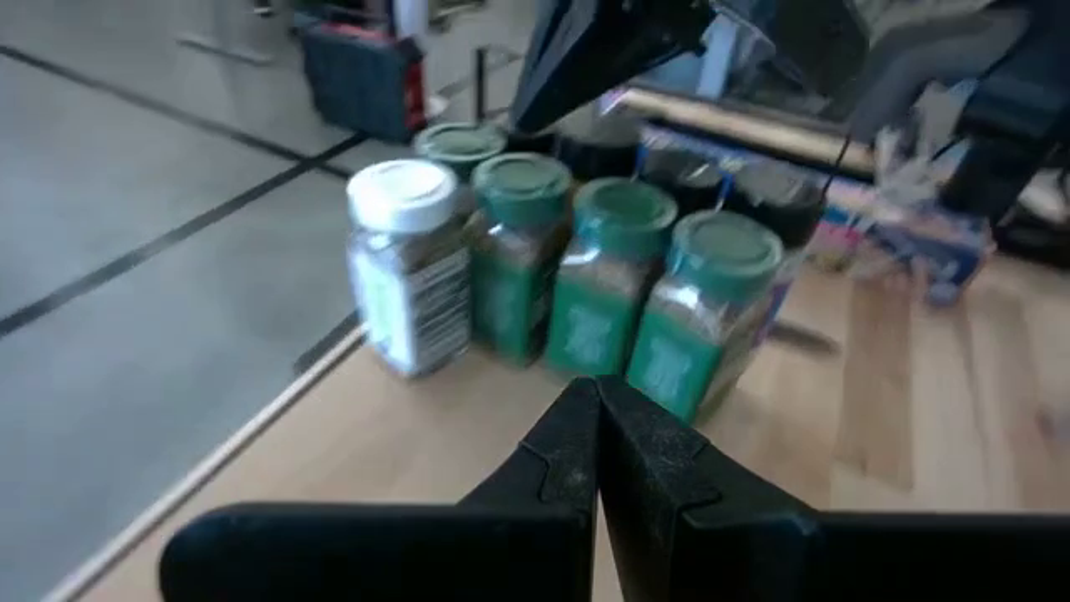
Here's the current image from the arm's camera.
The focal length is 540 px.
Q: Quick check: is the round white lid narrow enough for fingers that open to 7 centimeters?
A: yes
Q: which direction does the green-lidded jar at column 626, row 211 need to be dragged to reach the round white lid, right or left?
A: left
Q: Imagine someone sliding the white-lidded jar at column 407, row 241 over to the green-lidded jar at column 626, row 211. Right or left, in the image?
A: right
